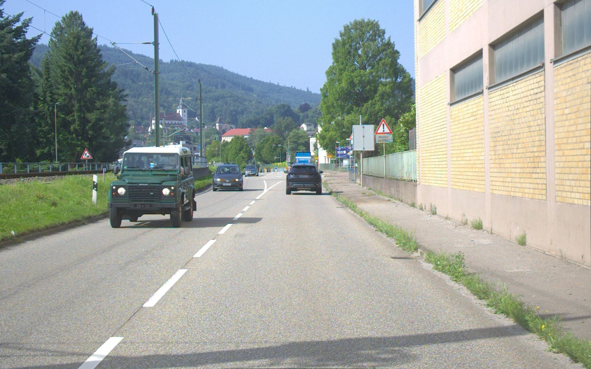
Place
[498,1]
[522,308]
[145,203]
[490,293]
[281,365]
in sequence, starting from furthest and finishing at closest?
1. [145,203]
2. [498,1]
3. [490,293]
4. [522,308]
5. [281,365]

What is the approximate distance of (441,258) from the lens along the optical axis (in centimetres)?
1548

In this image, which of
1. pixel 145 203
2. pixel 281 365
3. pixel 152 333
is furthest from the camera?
pixel 145 203

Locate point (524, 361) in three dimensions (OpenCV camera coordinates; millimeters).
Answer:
(1798, 1395, 8207)

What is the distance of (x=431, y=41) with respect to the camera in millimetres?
31810

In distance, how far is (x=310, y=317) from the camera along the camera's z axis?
1067 cm

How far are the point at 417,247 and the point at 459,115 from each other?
27.4ft

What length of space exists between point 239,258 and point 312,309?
5.87 metres

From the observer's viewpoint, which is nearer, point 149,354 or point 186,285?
point 149,354

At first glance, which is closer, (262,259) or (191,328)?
(191,328)

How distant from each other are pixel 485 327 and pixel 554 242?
6.89 metres

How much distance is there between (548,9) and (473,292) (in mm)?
5863

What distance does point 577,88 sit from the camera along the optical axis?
14.7 m

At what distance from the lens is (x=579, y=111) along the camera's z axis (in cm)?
1477

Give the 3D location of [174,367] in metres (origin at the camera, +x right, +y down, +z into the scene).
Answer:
(-0.89, 1.39, 7.92)

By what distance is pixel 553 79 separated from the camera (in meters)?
16.3

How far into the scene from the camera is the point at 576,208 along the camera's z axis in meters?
15.0

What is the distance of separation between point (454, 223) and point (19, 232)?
1017 centimetres

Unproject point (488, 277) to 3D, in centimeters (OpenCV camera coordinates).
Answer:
(236, 116, 1275)

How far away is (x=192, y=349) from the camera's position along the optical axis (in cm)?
877

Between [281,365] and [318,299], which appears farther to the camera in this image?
[318,299]

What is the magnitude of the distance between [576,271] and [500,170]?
7.22 m

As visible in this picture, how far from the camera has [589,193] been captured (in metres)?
14.4
